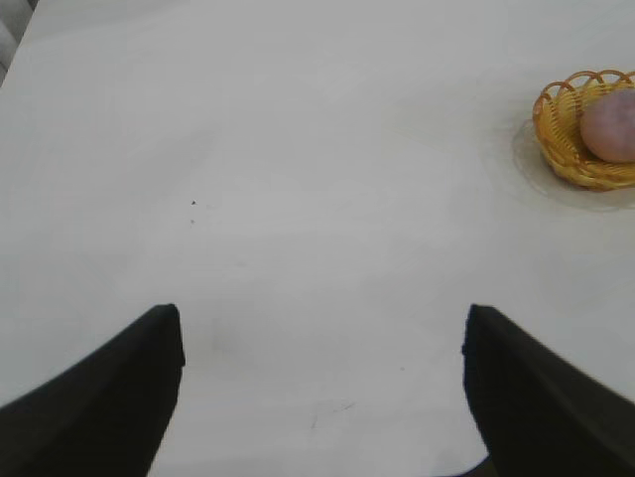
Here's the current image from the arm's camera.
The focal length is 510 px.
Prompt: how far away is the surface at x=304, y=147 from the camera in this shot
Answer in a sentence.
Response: The surface at x=304, y=147 lies at roughly 46.3 cm from the camera.

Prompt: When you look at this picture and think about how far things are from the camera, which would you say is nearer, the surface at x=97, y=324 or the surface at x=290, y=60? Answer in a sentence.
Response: Between the surface at x=97, y=324 and the surface at x=290, y=60, the one closer to the camera is the surface at x=97, y=324.

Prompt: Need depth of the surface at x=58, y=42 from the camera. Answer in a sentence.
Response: In this image, the depth of the surface at x=58, y=42 is roughly 54.4 cm.

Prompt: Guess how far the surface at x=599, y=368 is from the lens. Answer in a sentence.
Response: In camera coordinates, the surface at x=599, y=368 has a depth of 35.0 cm.

